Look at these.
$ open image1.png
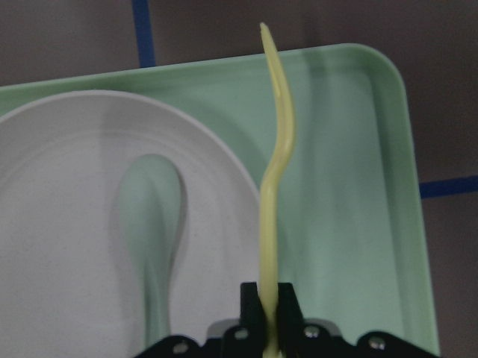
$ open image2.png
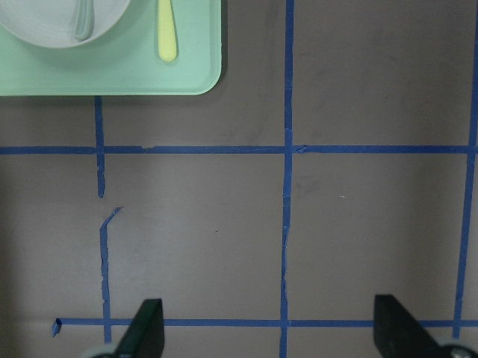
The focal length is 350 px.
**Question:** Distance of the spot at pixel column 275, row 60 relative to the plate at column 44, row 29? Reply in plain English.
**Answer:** 0.29 m

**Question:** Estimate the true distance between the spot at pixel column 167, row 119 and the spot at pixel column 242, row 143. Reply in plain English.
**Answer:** Around 0.10 m, point to point.

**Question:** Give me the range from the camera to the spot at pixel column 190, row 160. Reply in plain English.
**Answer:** 0.45 m, roughly.

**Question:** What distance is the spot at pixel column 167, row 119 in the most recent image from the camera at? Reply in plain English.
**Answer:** About 0.45 m.

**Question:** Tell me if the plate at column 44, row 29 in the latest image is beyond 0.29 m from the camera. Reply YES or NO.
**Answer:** YES

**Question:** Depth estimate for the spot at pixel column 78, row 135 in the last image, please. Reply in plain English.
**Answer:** Estimated at 0.45 m.

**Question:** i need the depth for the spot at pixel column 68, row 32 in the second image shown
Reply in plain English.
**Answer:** Depth: 0.43 m.

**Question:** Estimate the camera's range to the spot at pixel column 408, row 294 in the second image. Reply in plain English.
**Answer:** 0.47 m.

